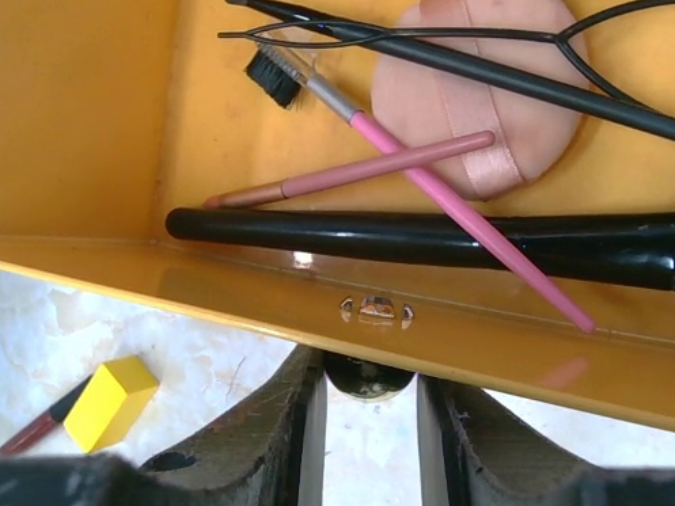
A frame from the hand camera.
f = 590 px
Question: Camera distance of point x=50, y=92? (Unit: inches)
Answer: 6.7 in.

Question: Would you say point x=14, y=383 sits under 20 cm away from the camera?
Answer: Nope.

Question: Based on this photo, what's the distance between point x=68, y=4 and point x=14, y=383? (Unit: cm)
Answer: 31.3 cm.

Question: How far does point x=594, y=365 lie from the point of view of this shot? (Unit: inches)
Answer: 4.7 in.

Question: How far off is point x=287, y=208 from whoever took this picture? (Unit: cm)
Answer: 18.4 cm.

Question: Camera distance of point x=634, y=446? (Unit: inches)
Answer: 9.1 in.

